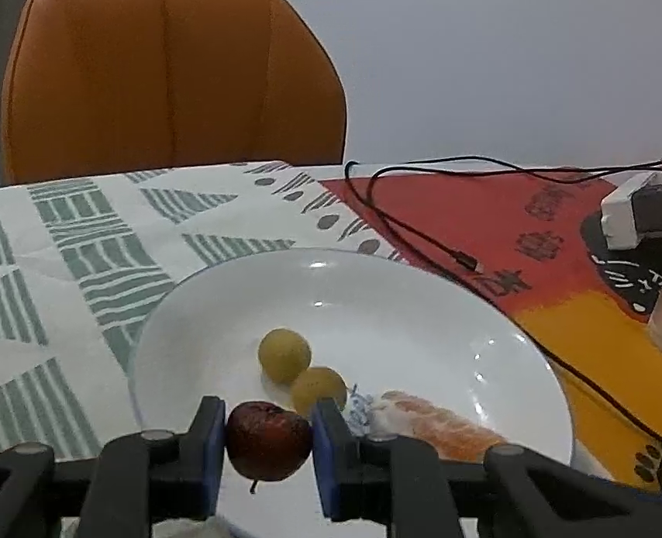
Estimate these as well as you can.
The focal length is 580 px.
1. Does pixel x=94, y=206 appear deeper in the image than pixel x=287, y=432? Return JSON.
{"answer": true}
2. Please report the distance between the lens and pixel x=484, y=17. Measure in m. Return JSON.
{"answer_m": 0.917}
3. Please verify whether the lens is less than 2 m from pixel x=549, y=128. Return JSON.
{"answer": true}
